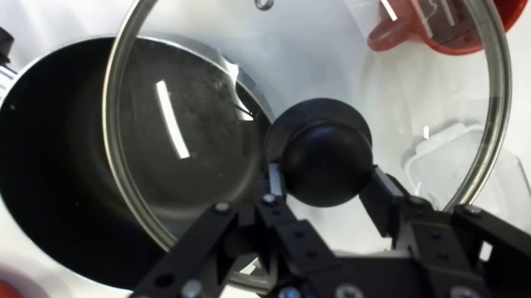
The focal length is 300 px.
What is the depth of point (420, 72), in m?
0.323
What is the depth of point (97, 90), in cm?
30.9
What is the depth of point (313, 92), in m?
0.331
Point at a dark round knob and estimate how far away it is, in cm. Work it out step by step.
Pixel: (327, 156)
Edges: (282, 171), (372, 156)
Size in pixels = sqrt((372 - 282)**2 + (171 - 156)**2) = 91 px
Actual size ~ 4.3 cm
Depth = focal length * actual size / size in pixels = 300 * 4.3 / 91 = 14.2 cm
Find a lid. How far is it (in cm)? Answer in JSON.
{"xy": [404, 58], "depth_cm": 31.7}
